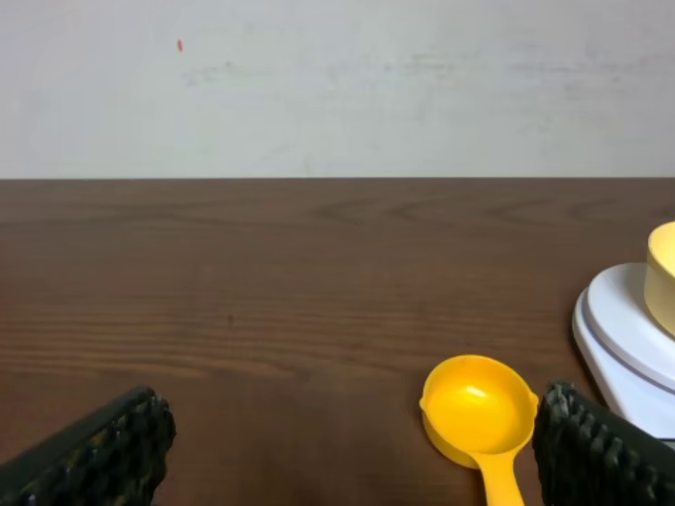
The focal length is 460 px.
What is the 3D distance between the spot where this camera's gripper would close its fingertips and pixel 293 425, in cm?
20.3

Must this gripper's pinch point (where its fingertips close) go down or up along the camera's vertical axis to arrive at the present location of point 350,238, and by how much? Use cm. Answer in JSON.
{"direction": "up", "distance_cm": 4.9}

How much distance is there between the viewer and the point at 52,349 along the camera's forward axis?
1.140 feet

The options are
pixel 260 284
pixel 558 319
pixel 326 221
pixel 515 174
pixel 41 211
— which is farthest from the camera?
pixel 515 174

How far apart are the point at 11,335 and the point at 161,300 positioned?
109 millimetres

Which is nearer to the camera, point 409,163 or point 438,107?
point 438,107

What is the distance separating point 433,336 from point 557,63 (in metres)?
0.39

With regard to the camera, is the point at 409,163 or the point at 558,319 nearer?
the point at 558,319

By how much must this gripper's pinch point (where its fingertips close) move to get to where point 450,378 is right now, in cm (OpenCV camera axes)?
(6.7, 4.4, 18.4)

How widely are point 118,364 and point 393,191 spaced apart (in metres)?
0.36

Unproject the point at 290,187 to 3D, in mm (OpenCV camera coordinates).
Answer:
(-59, -83, 586)

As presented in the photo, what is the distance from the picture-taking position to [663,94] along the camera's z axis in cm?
54.6

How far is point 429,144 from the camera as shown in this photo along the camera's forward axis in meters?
0.58

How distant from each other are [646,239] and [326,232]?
13.15 inches

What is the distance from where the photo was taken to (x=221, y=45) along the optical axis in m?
0.53

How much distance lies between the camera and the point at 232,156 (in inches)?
23.63

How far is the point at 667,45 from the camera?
51.7 cm

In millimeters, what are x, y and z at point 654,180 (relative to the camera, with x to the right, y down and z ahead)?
(423, -97, 585)

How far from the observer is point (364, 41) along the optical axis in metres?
0.53

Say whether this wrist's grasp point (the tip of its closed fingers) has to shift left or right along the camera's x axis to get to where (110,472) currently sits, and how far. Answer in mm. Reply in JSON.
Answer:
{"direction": "left", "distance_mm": 41}

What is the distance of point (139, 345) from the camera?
1.139ft

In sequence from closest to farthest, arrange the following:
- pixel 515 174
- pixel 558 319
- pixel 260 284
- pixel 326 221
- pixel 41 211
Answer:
pixel 558 319 → pixel 260 284 → pixel 326 221 → pixel 41 211 → pixel 515 174

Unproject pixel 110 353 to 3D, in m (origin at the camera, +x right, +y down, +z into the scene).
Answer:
(-0.166, 0.074, 0.341)

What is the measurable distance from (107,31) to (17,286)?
11.95 inches

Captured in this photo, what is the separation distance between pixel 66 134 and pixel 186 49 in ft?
0.64

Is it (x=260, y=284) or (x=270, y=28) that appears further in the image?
(x=270, y=28)

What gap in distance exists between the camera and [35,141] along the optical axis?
59.5 cm
